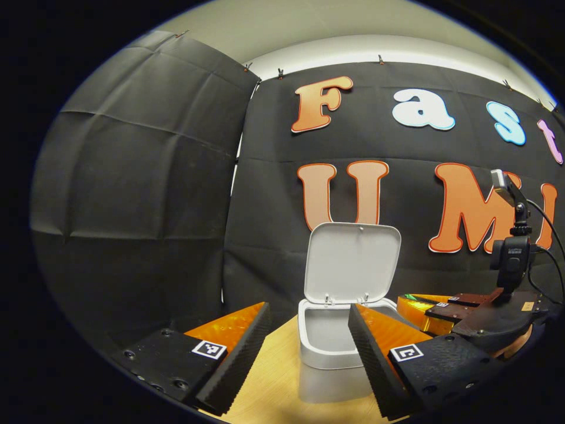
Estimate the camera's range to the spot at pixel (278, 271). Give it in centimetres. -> About 77.8 centimetres.
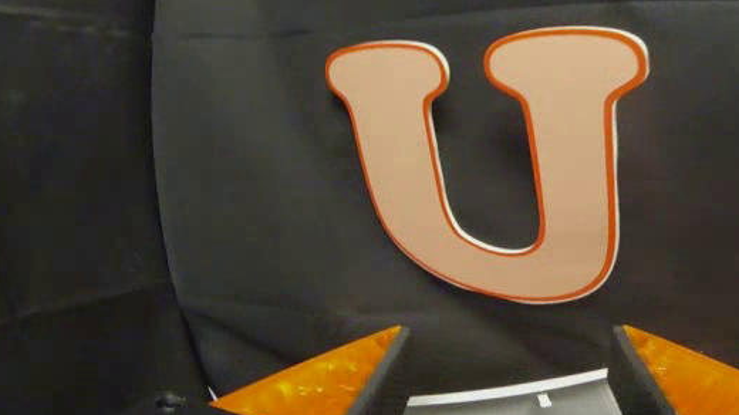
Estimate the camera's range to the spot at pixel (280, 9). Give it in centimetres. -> About 51.1 centimetres.
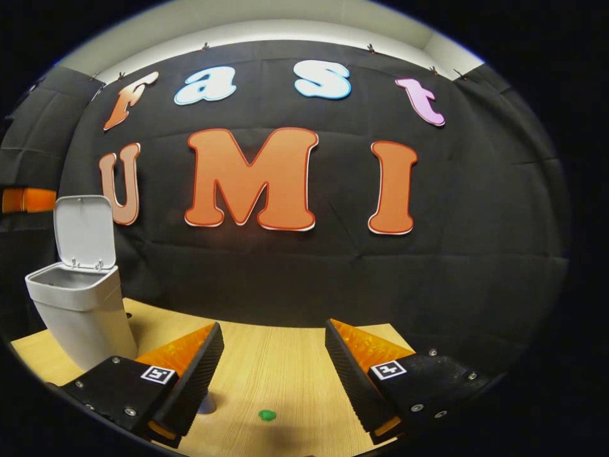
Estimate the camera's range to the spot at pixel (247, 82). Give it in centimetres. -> About 46.9 centimetres.
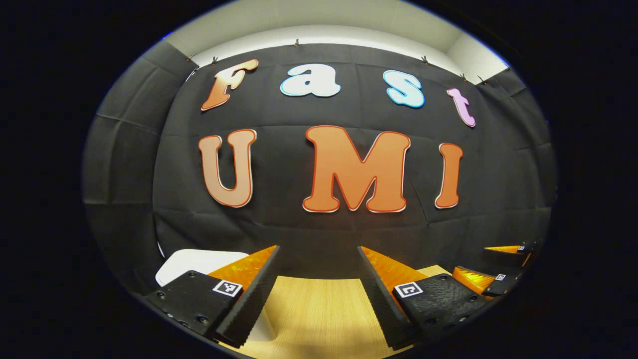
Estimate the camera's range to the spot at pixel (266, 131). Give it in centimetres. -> About 53.2 centimetres.
